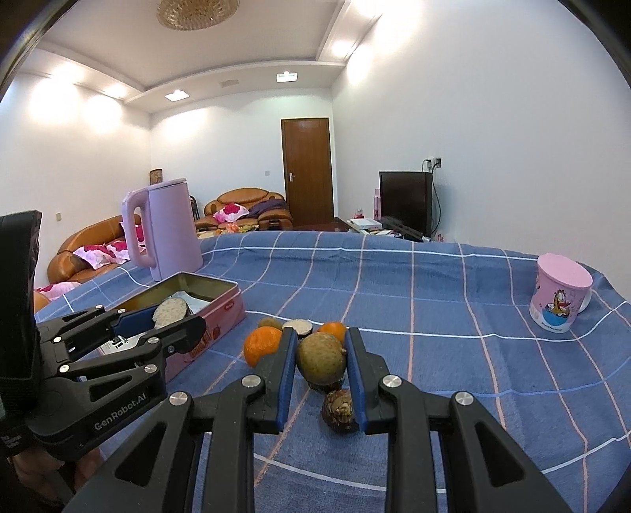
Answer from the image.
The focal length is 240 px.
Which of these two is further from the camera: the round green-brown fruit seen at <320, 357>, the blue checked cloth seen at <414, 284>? The blue checked cloth
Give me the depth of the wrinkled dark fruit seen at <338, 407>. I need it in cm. 15.9 centimetres
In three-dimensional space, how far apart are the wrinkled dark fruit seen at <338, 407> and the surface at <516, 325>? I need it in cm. 26.7 centimetres
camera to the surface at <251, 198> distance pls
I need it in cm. 381.5 centimetres
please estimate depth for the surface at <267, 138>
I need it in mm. 3833 millimetres
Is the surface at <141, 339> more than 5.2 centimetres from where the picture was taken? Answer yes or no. Yes
